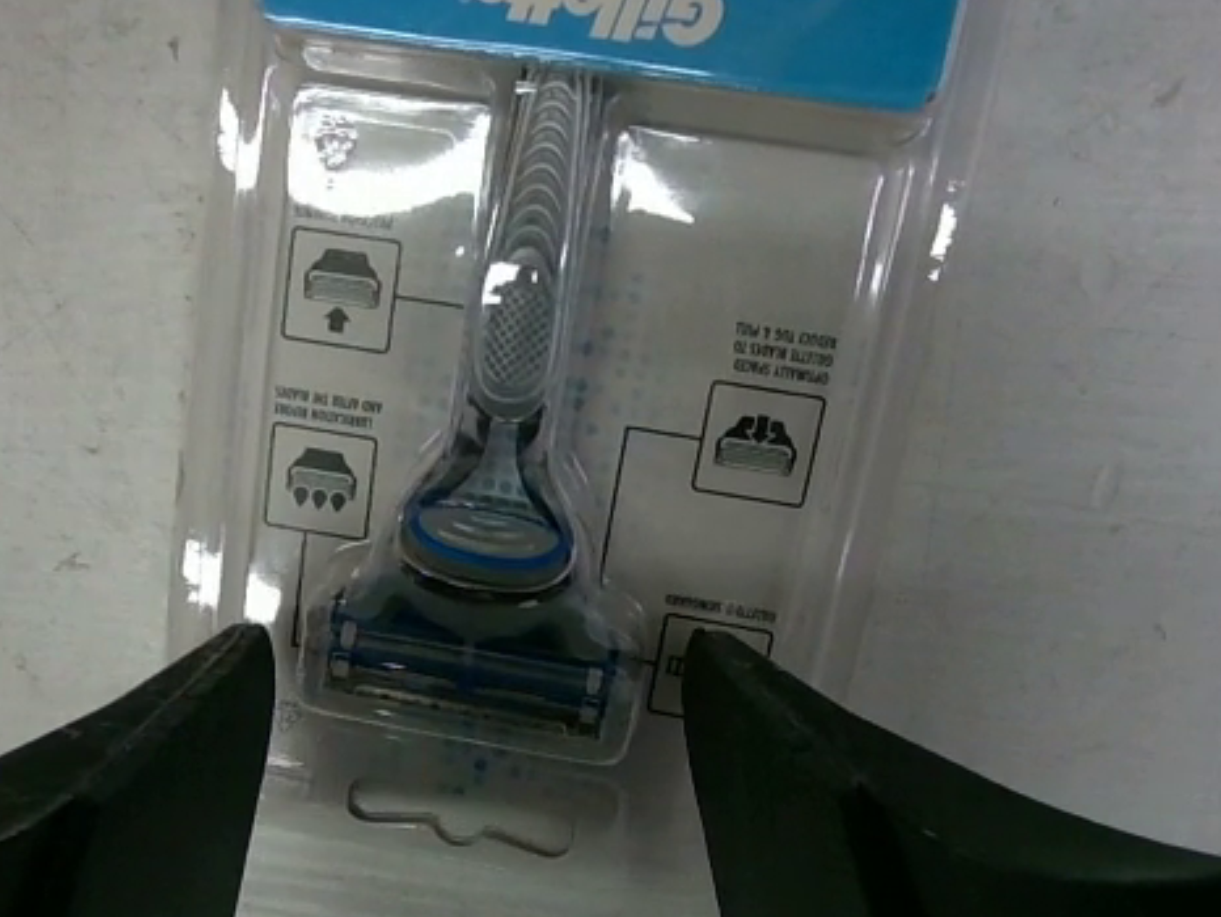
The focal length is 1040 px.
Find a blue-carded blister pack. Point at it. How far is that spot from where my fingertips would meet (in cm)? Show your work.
Where the fingertips would meet: at (459, 637), depth ≈ 14.9 cm
Blue-carded blister pack: at (585, 184), depth ≈ 13.2 cm
Forward = object depth - fingertip depth = 13.2 - 14.9 = -1.7 cm
Right of the fingertips ≈ 1.7 cm
Down from the fingertips ≈ -6.0 cm
Straight-line distance = sqrt(forward^2 + right^2 + down^2) = sqrt((-1.7)^2 + 1.7^2 + (-6.0)^2) = 6.5 cm
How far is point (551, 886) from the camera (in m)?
0.167
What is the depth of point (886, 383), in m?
0.144
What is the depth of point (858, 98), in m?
0.115
